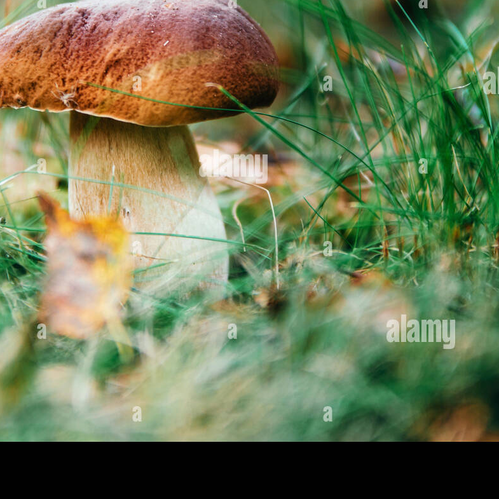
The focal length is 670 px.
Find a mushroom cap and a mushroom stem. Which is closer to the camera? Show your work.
Mushroom cap: at (133, 59), depth ≈ 19.0 cm
Mushroom stem: at (150, 200), depth ≈ 22.5 cm
Depths: 19.0 < 22.5
Closer: mushroom cap
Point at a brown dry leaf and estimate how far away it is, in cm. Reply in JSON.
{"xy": [84, 273], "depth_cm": 16.4}
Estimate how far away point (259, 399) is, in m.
0.145
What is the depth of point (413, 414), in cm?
13.9
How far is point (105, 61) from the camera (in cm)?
19.0
